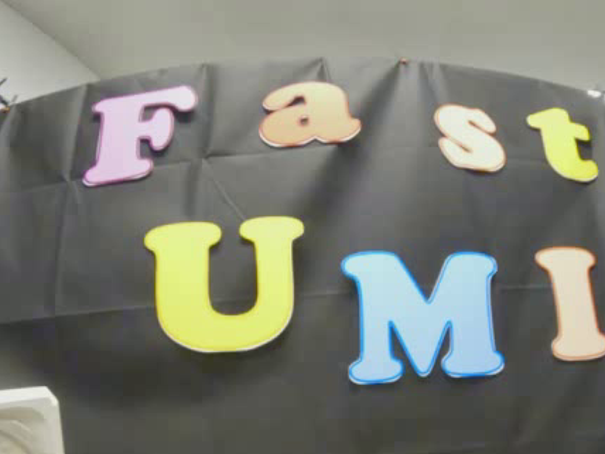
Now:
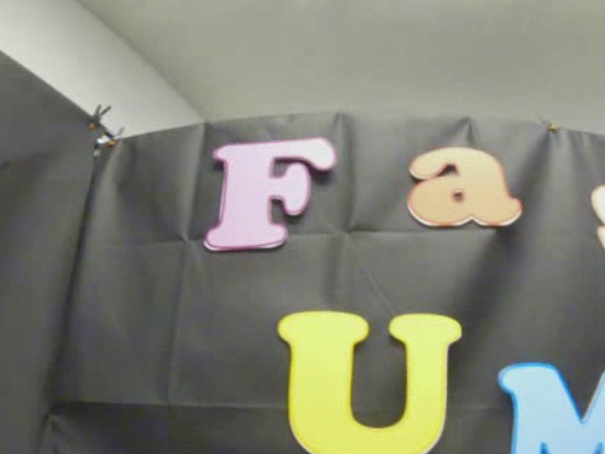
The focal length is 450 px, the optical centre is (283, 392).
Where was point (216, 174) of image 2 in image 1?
[95, 124]
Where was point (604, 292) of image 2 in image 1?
[447, 192]
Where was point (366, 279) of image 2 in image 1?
[220, 194]
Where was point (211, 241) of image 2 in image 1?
[88, 178]
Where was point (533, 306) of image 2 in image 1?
[375, 206]
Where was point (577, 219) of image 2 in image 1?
[420, 133]
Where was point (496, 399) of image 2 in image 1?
[343, 285]
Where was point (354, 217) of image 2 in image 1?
[210, 145]
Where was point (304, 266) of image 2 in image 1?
[167, 189]
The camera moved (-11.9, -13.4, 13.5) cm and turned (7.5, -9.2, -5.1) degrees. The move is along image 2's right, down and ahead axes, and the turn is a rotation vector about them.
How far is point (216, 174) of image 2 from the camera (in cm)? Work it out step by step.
Same point in image 1: (95, 124)
Lens distortion: too large to triangulate
Depth ≈ 97.4 cm
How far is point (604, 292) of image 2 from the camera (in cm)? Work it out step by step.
Same point in image 1: (447, 192)
Lens distortion: too large to triangulate
Depth ≈ 78.4 cm
